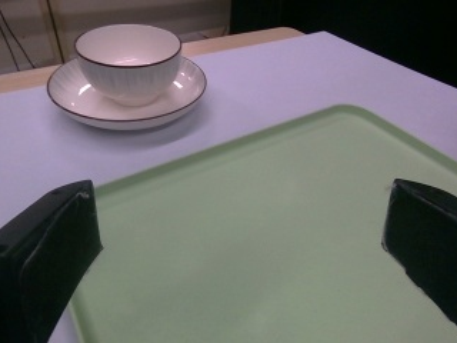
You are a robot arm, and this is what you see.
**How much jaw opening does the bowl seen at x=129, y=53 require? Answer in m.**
0.099

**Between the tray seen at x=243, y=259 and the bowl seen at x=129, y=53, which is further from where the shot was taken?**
bowl

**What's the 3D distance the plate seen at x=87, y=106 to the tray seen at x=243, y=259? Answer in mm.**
251

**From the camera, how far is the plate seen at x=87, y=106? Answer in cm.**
35.6

